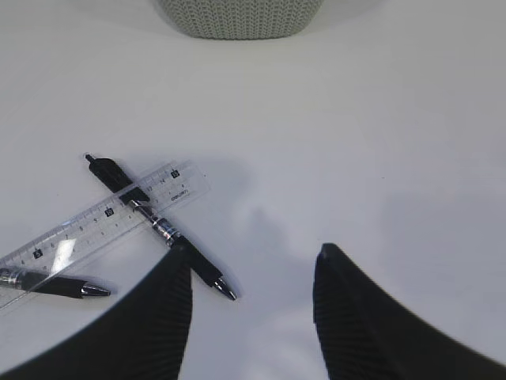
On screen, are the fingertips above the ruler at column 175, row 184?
no
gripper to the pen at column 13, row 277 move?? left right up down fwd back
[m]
left by 0.147 metres, then down by 0.087 metres, then forward by 0.101 metres
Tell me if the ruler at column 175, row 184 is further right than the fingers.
no
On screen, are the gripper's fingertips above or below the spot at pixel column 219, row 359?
above
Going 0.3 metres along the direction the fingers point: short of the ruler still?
no
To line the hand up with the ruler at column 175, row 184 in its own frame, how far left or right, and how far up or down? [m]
left by 0.050 metres, then down by 0.044 metres
